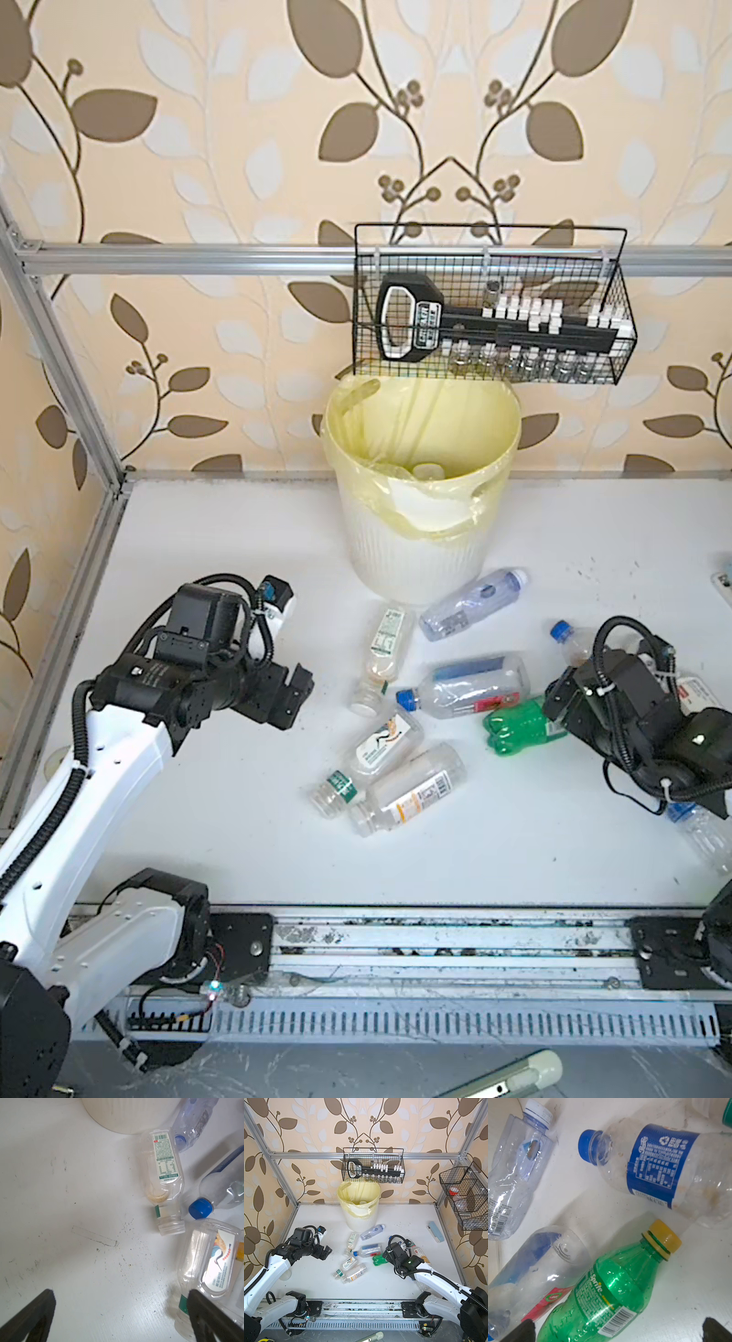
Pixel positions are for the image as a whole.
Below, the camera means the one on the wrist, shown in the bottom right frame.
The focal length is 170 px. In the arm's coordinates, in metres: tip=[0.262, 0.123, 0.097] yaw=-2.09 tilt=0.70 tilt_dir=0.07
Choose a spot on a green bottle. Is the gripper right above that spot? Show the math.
Green bottle: pixel (607, 1294)
Where the gripper would land: (644, 1304)
Error right in the picture ≈ -0.026 m
Error up in the picture ≈ 0.008 m
Picture right, in the arm's axes = (cos(yaw), sin(yaw)) = (cos(-2.09), sin(-2.09)) = (-0.496, -0.868)
Picture up, in the arm's axes = (-sin(yaw), cos(yaw)) = (0.868, -0.496)
Move = error right · picture right + error up · picture up = -0.026 · (-0.496, -0.868) + 0.008 · (0.868, -0.496) = (0.020, 0.019) m
Target = tip + move = (0.262, 0.123) + (0.020, 0.019) = (0.282, 0.142) m
Distance to move = √(0.020² + 0.019²) = 0.028 m
Lined up (within 0.02 m)? 0.028 ≥ 0.02, so no
